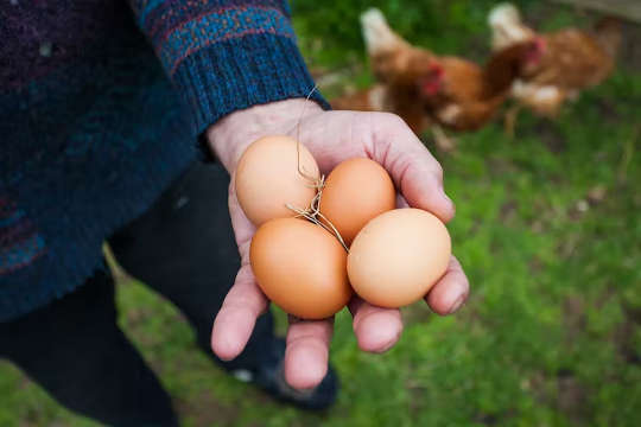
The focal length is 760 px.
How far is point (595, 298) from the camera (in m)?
1.411
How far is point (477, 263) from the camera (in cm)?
147.8
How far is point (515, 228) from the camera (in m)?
1.559
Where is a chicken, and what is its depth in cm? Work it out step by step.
Position in the image: (435, 81)
Edges: (335, 100), (508, 88)
Size in the image = √((508 - 335)² + (100 - 88)²) = 173 px
True size ≈ 38.2 cm
Distance = focal length · true size / size in the image = 760 · 38.2 / 173 = 167.8 cm
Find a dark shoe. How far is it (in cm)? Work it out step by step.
Position in the image: (281, 387)
Edges: (233, 370), (335, 400)
Size in the image = √((335 - 233)² + (400 - 370)²) = 106 px
True size ≈ 17.8 cm
Distance = focal length · true size / size in the image = 760 · 17.8 / 106 = 127.6 cm
